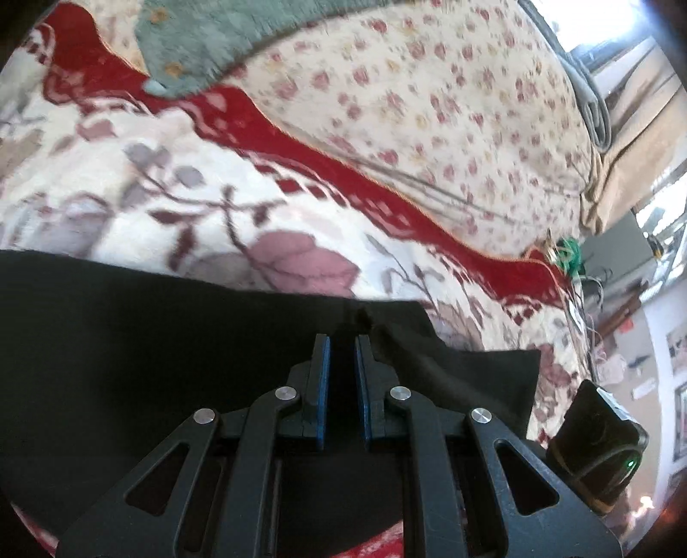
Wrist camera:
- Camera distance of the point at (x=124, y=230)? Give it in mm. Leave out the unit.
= 118
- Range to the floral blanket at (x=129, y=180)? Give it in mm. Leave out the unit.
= 121
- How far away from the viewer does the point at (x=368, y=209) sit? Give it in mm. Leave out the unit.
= 316
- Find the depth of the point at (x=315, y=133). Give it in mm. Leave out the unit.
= 338
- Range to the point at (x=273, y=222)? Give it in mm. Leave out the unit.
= 200
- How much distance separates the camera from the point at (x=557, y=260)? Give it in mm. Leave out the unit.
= 569
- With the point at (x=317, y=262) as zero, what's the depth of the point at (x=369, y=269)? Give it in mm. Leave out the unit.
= 35
